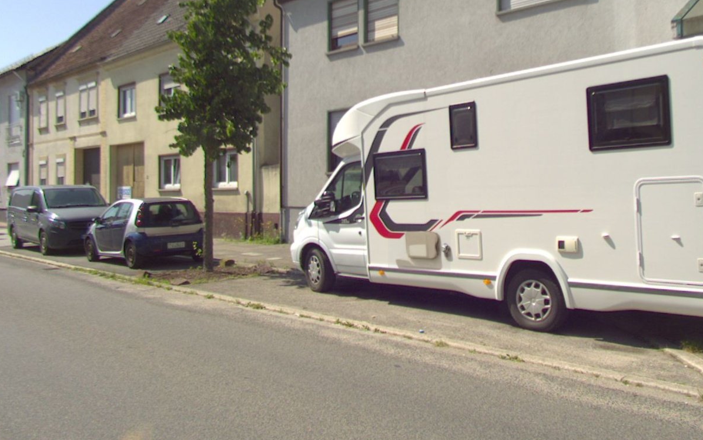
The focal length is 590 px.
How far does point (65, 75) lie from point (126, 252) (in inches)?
780

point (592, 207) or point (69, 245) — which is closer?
point (592, 207)

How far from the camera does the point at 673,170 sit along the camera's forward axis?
5005mm

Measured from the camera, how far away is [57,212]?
16802 millimetres

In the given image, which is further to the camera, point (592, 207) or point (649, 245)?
point (592, 207)

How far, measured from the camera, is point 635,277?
17.6 ft

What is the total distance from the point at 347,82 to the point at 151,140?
10997 millimetres

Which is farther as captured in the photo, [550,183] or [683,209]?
[550,183]

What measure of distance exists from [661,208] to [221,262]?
10.8 metres

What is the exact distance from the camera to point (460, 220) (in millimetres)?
6864

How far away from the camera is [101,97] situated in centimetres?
2661

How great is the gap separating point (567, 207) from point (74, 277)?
10615 millimetres

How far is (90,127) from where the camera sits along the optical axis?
90.5ft

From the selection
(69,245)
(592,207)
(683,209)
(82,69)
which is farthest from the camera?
(82,69)

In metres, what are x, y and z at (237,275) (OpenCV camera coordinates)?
(-2.20, 1.06, 11.93)

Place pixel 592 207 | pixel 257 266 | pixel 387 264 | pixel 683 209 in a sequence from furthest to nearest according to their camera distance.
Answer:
pixel 257 266, pixel 387 264, pixel 592 207, pixel 683 209

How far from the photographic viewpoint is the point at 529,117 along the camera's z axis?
6.06 metres

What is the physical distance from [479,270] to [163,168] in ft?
60.9

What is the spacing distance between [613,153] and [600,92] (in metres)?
0.62

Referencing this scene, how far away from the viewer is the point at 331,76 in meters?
15.7

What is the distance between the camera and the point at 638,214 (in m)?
5.30

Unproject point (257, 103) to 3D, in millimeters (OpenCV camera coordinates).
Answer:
(-1784, -2171, 11383)

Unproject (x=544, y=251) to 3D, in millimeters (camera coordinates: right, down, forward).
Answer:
(2039, 324, 6054)
